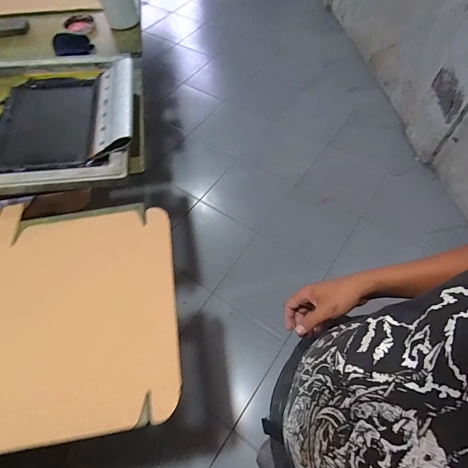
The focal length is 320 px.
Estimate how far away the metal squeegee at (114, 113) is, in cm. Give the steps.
Edges: (121, 58), (111, 151)
Physical size ~ 22.8 cm
Size in pixels = sqrt((121 - 111)**2 + (151 - 58)**2) = 94 px
Distance = focal length * physical size / size in pixels = 320 * 22.8 / 94 = 77.6 cm
